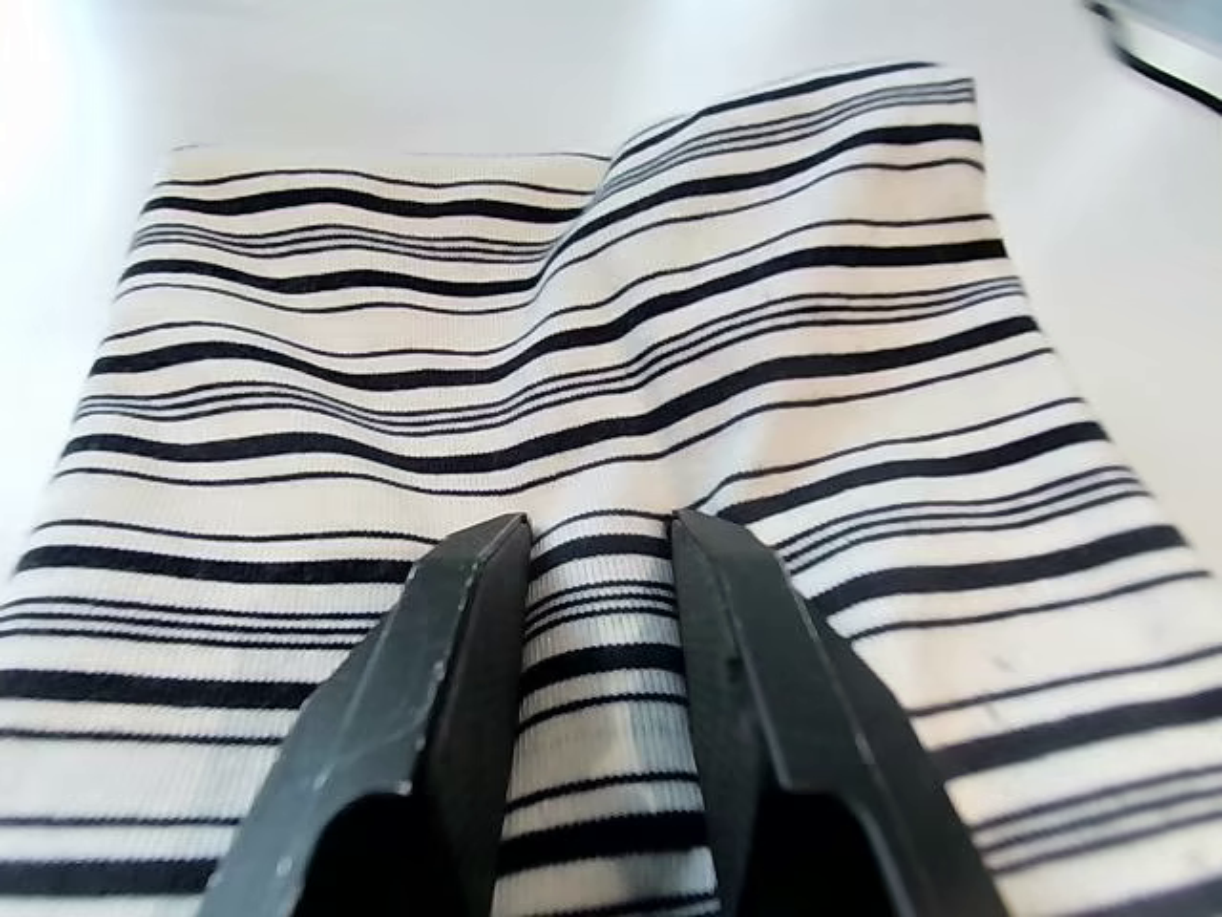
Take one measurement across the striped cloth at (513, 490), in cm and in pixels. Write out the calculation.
Actual size ≈ 17.9 cm
Edge pixels: (48, 490), (1142, 490)
Size in pixels = 1142 - 48 = 1094 px
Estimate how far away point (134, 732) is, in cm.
7.6
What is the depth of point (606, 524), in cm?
9.7
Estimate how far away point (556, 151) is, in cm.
15.1
